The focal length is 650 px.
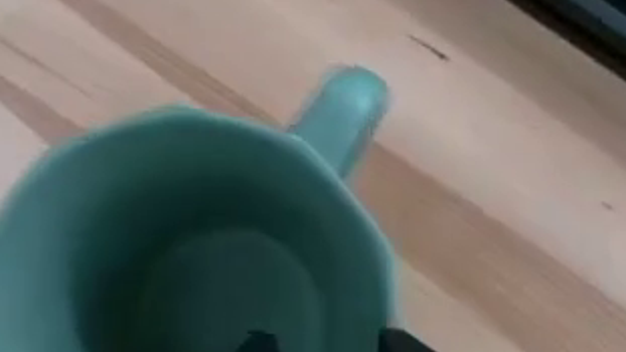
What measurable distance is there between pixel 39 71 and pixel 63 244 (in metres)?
0.119

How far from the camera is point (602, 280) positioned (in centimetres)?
22.4

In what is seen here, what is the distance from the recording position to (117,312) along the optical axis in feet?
0.527

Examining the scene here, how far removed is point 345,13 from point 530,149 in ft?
0.268

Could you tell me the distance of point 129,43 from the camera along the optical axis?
0.241 meters

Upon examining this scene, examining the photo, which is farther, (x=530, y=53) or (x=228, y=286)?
(x=530, y=53)

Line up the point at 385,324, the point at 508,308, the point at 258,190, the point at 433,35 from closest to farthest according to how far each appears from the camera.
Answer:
1. the point at 385,324
2. the point at 258,190
3. the point at 508,308
4. the point at 433,35

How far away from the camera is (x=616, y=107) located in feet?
0.777

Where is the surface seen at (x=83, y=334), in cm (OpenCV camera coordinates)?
(-5.5, 3.8, 15.0)

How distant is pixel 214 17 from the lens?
243 millimetres

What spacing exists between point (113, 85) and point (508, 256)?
0.499 feet

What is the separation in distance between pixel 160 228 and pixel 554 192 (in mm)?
140

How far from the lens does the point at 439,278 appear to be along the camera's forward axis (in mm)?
224

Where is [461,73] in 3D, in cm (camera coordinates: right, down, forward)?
(5.2, -3.6, 23.9)

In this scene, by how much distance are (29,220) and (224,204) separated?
0.045 metres

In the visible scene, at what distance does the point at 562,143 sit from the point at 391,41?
0.228 ft

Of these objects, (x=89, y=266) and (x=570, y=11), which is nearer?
(x=89, y=266)

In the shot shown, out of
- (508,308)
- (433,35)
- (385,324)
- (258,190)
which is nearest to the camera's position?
(385,324)

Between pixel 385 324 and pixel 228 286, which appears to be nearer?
pixel 385 324

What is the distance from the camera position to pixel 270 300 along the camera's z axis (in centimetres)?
16.2

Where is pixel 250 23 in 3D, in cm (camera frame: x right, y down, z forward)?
(-2.3, -5.5, 24.3)

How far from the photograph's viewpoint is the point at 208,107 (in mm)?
236

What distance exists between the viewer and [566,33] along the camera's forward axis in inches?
9.53
